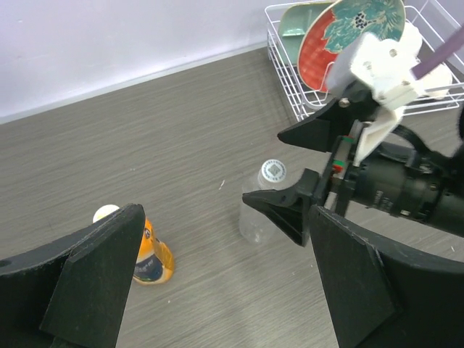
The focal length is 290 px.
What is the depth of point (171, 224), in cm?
50.4
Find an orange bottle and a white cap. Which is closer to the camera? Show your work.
Orange bottle: pixel (155, 264), depth ≈ 37.5 cm
White cap: pixel (272, 173), depth ≈ 31.5 cm
Compare the depths: 31.5 < 37.5
Closer: white cap
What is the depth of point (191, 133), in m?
0.601
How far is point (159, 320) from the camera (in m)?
0.431
